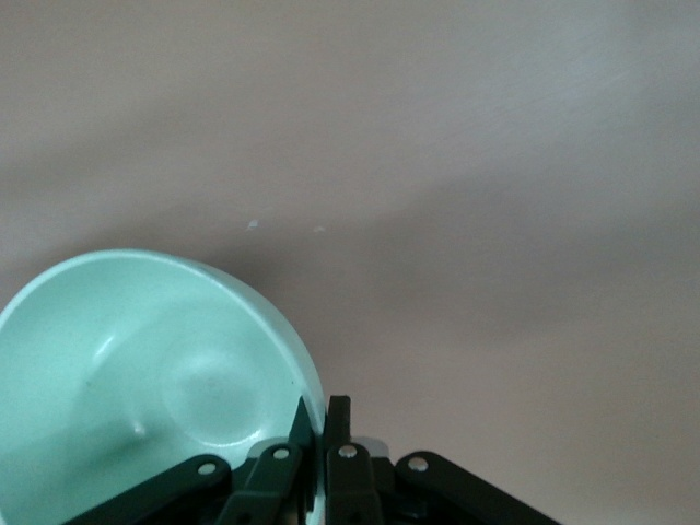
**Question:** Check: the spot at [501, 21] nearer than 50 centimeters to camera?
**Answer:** yes

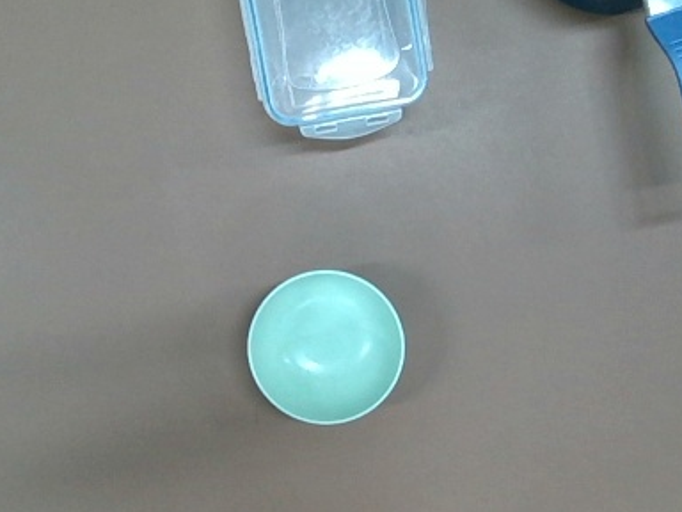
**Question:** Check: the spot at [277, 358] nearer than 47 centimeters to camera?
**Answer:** no

